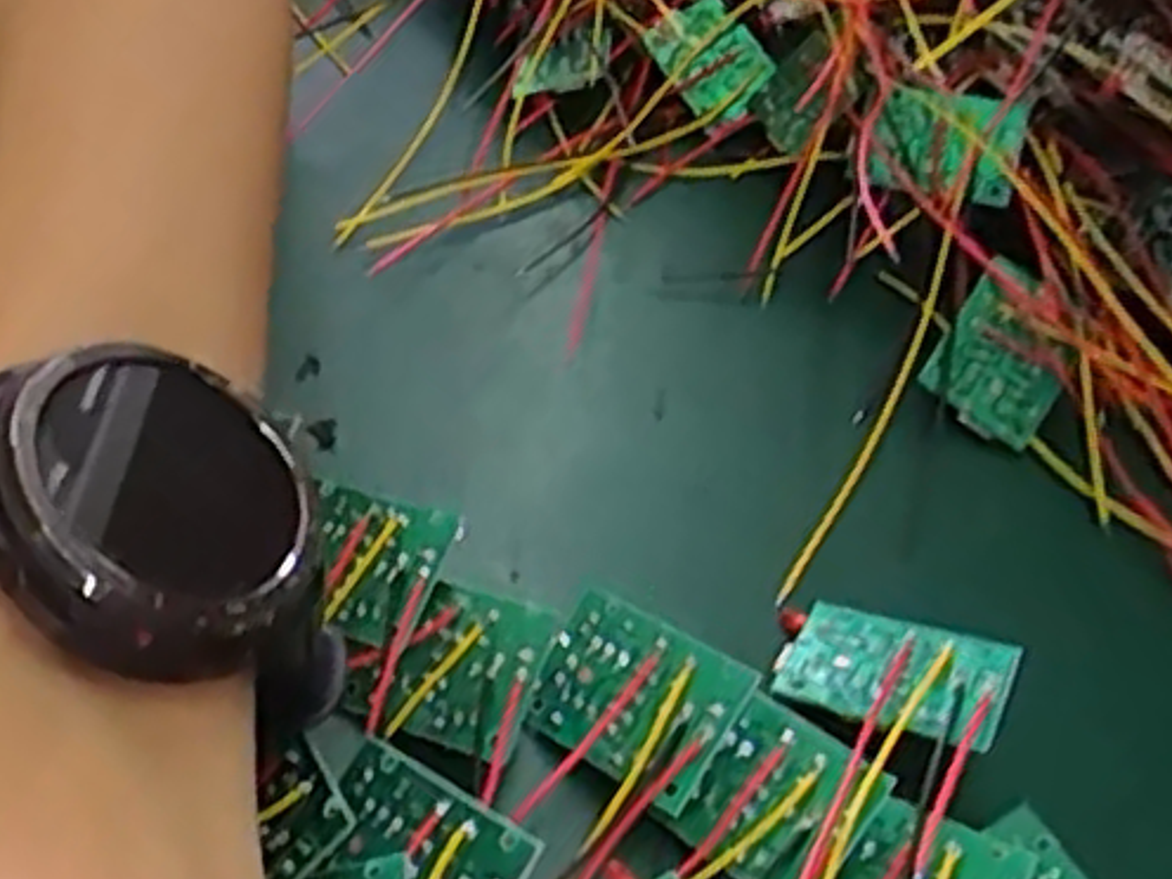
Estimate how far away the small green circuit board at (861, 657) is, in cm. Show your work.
Edge pixels: (784, 646), (1007, 705)
True size ≈ 4.0 cm
Apparent size = sqrt((1007 - 784)^2 + (705 - 646)^2) = 231 px
Focal length ≈ 1370 px
Distance from the camera = focal length * true size / apparent size = 1370 * 4.0 / 231 = 23.7 cm
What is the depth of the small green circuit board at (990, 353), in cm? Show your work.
Edge pixels: (1034, 281), (952, 413)
True size ≈ 3.4 cm
Apparent size = sqrt((1034 - 952)^2 + (413 - 281)^2) = 155 px
Distance from the camera = focal length * true size / apparent size = 1370 * 3.4 / 155 = 30.1 cm
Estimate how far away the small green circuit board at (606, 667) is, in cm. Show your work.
Edge pixels: (550, 651), (716, 747)
True size ≈ 3.2 cm
Apparent size = sqrt((716 - 550)^2 + (747 - 651)^2) = 192 px
Distance from the camera = focal length * true size / apparent size = 1370 * 3.2 / 192 = 22.8 cm
